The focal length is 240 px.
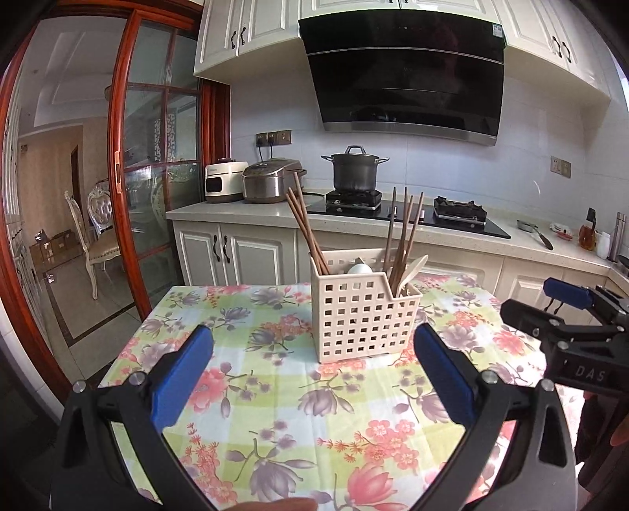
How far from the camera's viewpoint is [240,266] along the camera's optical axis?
1.056 metres

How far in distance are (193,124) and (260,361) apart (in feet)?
5.356

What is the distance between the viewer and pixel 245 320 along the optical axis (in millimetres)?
436

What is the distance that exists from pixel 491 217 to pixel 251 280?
1.199m

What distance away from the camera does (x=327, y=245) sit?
85.1 centimetres

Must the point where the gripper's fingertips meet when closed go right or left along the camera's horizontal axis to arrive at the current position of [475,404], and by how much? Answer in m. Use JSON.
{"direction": "right", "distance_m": 0.054}

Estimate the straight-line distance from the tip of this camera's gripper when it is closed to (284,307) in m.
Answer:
0.358

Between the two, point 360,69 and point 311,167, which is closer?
point 360,69

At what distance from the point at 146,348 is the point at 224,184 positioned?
1041 mm

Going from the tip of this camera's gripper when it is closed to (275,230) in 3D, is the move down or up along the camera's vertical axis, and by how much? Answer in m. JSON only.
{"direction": "up", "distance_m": 0.145}

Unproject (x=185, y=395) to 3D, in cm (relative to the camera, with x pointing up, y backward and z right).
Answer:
(-5.6, -7.7, -5.2)

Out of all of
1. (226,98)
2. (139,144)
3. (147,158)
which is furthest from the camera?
(226,98)

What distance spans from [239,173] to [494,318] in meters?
1.281

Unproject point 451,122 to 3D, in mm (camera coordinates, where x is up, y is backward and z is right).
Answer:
(645, -874, 654)

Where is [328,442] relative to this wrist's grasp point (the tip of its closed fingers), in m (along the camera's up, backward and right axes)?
(-0.170, -0.084, 0.017)

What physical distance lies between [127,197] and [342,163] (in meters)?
1.130

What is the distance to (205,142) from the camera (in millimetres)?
1406

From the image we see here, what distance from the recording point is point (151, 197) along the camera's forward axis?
1.168m

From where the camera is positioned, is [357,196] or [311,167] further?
[311,167]

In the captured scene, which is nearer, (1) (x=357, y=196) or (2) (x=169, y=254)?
(1) (x=357, y=196)

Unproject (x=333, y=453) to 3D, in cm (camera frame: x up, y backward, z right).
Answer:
(-21.1, -20.0, 2.1)

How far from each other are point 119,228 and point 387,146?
148.6 cm

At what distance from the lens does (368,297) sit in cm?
30.0

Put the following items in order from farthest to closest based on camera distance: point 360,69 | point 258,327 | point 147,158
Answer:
point 147,158 → point 360,69 → point 258,327

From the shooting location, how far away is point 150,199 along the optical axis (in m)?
1.162

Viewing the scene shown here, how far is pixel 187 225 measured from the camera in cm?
110.6

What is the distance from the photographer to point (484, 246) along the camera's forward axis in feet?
2.006
